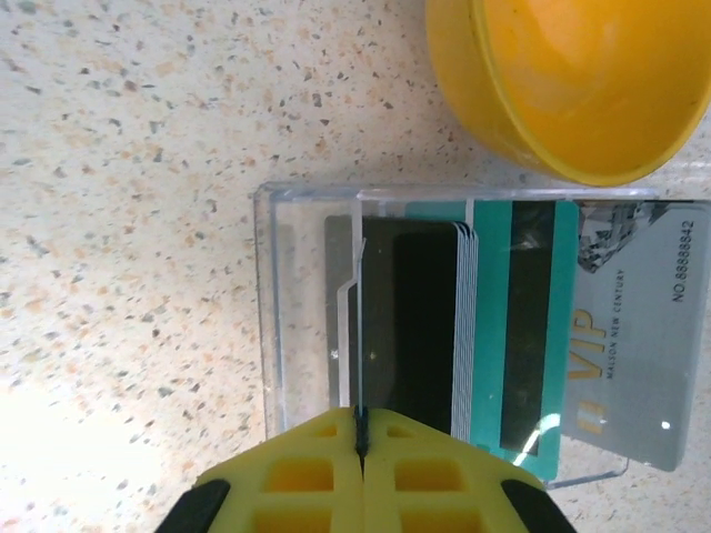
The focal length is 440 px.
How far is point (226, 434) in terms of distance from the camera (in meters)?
0.16

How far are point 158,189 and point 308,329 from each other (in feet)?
0.23

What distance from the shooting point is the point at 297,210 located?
0.16 m

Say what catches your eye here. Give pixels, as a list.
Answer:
- pinched card (358, 355)
- clear case (264, 334)

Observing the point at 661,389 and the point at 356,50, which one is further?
the point at 356,50

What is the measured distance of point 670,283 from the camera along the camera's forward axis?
11.8cm

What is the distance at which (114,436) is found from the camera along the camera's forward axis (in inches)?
5.64

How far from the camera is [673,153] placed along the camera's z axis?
146 mm

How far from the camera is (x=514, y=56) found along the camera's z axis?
0.568ft

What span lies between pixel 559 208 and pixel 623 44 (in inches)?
3.89

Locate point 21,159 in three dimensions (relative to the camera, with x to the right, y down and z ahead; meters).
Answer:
(-0.094, -0.031, 0.121)

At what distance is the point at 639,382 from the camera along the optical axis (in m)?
0.12

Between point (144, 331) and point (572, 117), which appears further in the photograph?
point (572, 117)

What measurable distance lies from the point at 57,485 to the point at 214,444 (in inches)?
1.93

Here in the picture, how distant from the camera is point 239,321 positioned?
0.15m

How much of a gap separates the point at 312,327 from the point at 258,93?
0.278 feet

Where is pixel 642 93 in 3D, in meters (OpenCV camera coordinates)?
(0.108, -0.067, 0.162)

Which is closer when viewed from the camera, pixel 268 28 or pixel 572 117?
pixel 268 28
